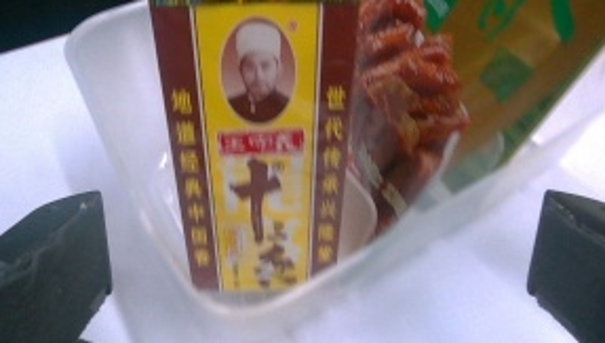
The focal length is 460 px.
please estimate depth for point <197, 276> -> around 17.8 cm
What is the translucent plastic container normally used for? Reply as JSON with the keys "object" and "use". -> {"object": "translucent plastic container", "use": "holding and storing items"}
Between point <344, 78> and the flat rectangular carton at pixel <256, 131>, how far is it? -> around 3.2 cm
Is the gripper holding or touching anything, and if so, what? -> The gripper does not appear to be holding anything, as its two fingers are apart with nothing gripped between them.
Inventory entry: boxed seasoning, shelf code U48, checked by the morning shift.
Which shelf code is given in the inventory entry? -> The shelf code given is U48.
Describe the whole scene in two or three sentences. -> A translucent plastic container sits on a white surface with packaging inside it. At the front is a yellow and dark maroon package with Chinese writing and a portrait of a man in a white hat, and behind it are a picture of reddish-brown food and a green and gold package. Two dark gripper fingers show at the left and right edges.
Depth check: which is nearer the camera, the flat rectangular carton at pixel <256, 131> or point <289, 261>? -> the flat rectangular carton at pixel <256, 131>
